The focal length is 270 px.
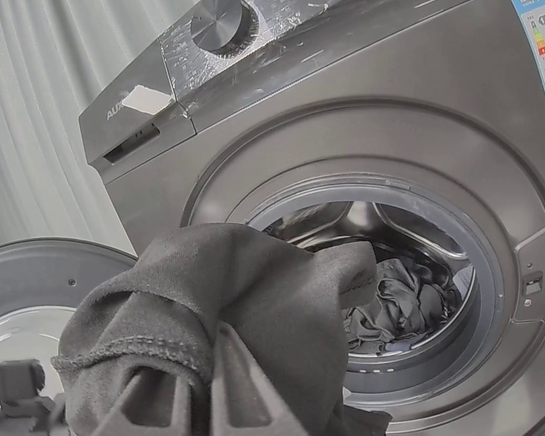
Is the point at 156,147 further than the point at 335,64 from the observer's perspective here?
Yes

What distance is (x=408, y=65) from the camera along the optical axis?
19.1 cm

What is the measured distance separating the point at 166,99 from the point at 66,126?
1.196 m

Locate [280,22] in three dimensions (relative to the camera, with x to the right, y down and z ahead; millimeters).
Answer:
(15, -160, 196)

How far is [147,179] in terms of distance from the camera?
0.333 m

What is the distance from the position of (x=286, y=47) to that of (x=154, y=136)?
0.187 m

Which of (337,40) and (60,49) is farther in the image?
(60,49)

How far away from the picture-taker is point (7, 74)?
105.3cm

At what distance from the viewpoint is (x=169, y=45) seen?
0.801 ft

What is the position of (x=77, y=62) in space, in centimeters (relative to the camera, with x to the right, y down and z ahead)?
(-82.8, -68.1, 86.6)

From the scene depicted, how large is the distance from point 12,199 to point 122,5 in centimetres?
187.4

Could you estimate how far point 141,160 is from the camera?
320 millimetres

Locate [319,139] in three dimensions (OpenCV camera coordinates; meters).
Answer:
(0.045, -0.070, 0.249)

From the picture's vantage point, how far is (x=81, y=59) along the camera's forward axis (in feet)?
2.816

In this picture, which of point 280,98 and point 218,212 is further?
point 218,212

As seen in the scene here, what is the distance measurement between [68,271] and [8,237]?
278.2 centimetres

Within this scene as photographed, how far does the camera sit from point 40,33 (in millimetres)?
853

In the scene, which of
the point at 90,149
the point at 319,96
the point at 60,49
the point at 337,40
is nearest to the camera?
the point at 337,40

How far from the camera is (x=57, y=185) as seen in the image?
1218 mm

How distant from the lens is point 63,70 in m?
0.897

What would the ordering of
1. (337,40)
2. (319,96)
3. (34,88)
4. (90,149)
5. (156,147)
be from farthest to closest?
1. (34,88)
2. (90,149)
3. (156,147)
4. (319,96)
5. (337,40)

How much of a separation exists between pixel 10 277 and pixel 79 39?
3.746 feet

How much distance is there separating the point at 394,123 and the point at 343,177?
0.213 feet
